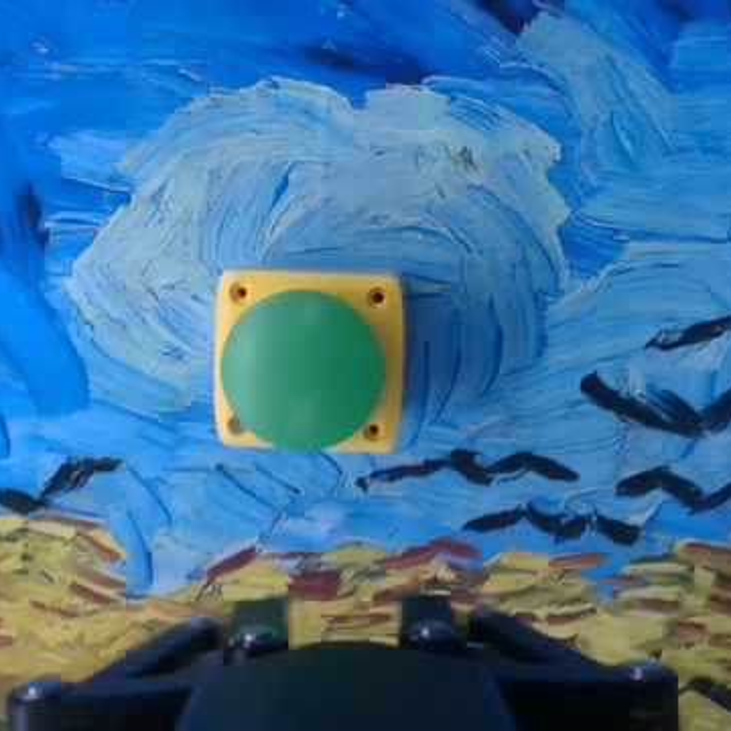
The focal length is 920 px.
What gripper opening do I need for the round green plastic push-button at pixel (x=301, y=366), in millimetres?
59 mm
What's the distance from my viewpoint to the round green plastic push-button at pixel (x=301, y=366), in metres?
0.330 m
